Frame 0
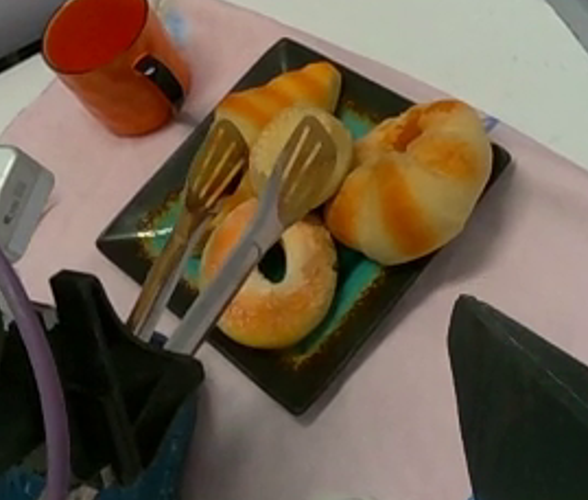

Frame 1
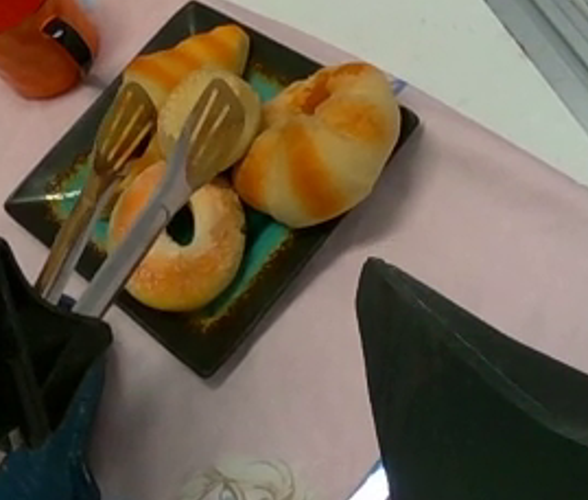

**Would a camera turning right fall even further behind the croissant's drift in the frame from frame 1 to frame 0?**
No.

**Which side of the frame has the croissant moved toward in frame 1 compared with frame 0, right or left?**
Left.

